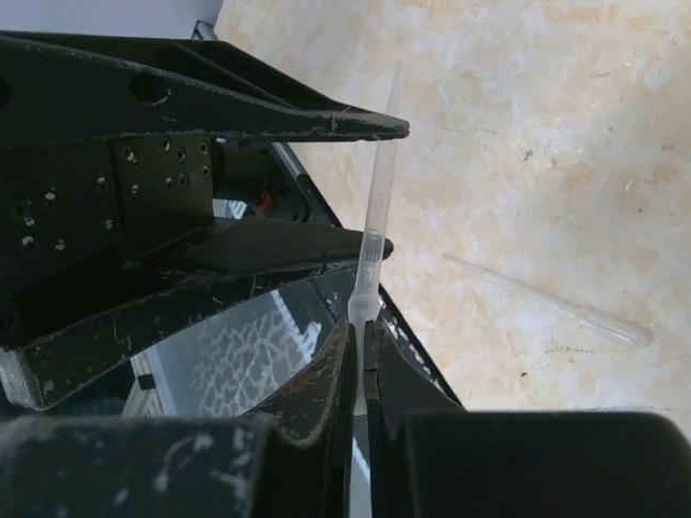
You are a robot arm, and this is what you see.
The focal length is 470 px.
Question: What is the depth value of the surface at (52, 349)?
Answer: Roughly 0.124 metres.

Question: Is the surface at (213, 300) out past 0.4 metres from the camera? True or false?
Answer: False.

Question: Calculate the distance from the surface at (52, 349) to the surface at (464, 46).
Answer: ~0.334 metres

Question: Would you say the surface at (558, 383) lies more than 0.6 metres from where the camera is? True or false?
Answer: False.

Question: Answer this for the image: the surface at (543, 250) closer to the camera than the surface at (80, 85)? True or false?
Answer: False.

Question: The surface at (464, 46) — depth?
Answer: About 0.348 metres from the camera.

